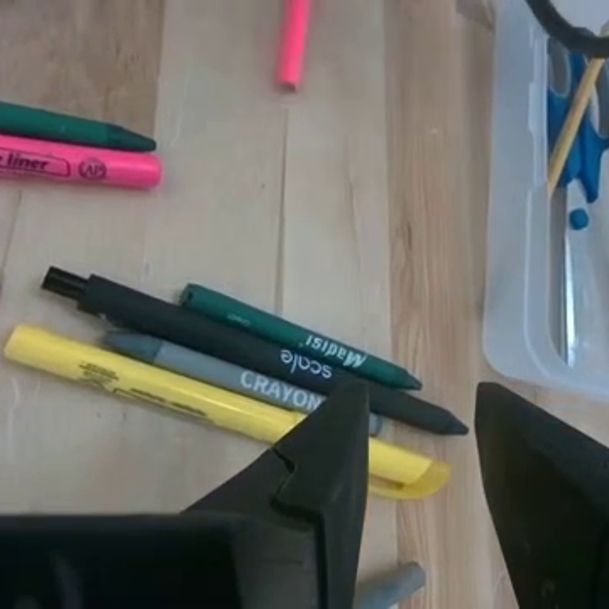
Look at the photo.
> With a left-right mirroring error, which side of the gripper would the blue-handled scissors show up on in the camera image, right or left?
left
> After the wrist spins the camera 360 degrees about its viewing axis, where does the blue-handled scissors appear, left or right?
right
